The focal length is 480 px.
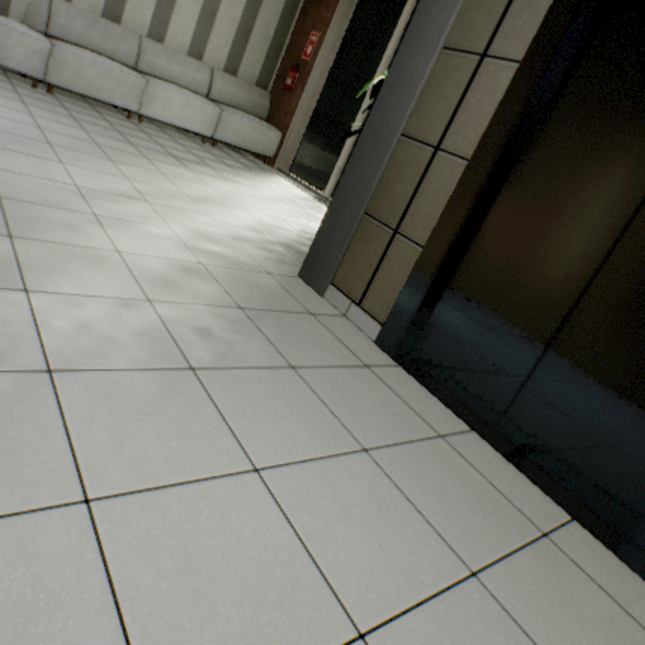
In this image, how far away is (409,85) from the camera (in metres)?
2.70

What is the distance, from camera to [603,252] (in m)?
2.15

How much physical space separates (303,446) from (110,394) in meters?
0.66

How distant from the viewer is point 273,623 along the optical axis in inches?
44.1

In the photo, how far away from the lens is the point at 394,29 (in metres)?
6.48

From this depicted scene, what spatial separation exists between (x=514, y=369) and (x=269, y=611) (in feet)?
5.54

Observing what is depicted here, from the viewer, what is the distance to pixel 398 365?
2700 mm

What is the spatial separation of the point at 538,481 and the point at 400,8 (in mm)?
6592

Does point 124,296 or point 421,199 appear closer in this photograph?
point 124,296

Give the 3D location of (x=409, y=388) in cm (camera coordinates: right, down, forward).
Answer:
(42, 31, 250)

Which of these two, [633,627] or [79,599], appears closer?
[79,599]

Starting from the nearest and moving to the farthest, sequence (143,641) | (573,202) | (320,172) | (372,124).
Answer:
(143,641) → (573,202) → (372,124) → (320,172)

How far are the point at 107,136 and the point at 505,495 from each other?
4864mm

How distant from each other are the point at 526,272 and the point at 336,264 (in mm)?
1128

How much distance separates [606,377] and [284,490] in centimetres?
148

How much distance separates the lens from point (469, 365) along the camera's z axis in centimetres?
257

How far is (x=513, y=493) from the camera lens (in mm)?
2054

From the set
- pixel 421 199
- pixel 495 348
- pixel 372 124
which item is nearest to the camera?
pixel 495 348

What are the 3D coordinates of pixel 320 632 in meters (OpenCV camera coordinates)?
(-0.01, 0.68, 1.16)

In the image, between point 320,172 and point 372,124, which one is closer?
point 372,124

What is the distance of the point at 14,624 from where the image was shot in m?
0.88

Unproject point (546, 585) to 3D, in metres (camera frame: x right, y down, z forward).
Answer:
(0.69, 0.80, 1.66)

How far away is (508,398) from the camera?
95.5 inches
